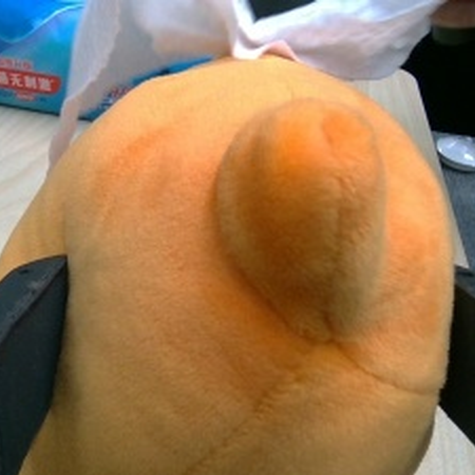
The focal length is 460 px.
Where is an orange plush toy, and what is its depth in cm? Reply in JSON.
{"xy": [237, 205], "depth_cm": 6.5}
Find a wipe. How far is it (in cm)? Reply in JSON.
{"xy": [353, 36], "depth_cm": 11.7}
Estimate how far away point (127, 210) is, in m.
0.075
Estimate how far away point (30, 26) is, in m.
0.270
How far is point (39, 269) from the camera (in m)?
0.080
